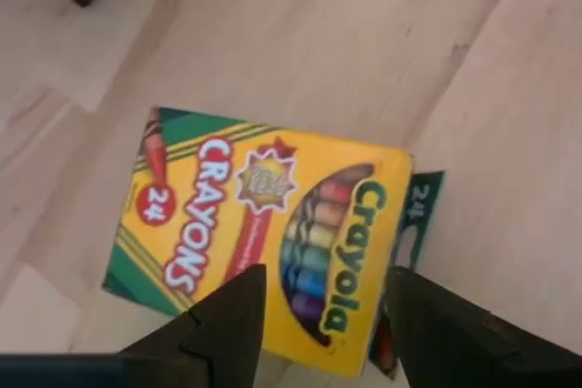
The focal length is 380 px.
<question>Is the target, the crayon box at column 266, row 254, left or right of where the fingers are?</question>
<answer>Left.</answer>
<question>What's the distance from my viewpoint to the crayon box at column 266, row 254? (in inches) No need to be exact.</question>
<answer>5 inches.</answer>
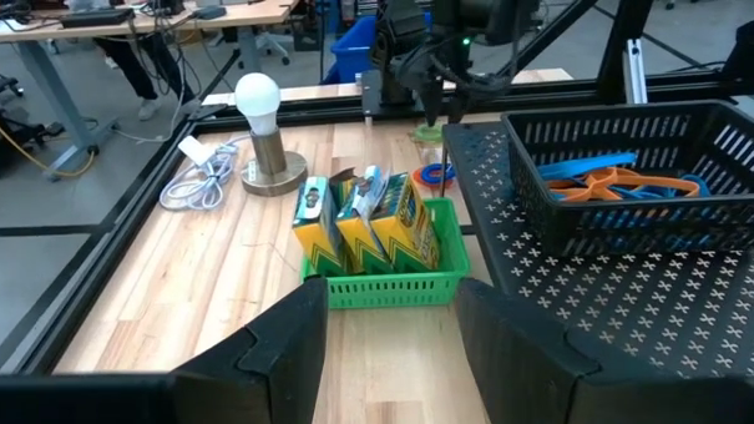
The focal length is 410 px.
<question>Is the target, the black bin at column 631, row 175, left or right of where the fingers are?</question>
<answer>Right.</answer>
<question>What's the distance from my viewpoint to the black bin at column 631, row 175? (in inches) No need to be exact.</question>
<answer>11 inches.</answer>
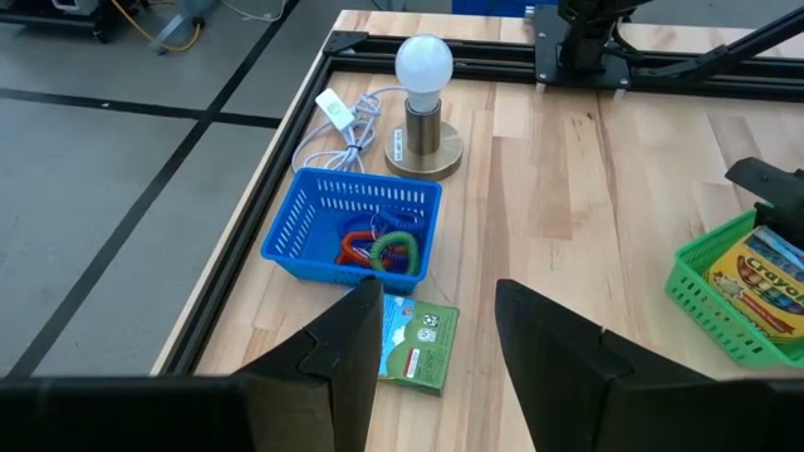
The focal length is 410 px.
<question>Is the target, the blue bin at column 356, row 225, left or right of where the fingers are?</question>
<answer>Left.</answer>
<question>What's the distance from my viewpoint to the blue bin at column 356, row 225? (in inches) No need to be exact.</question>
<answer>18 inches.</answer>
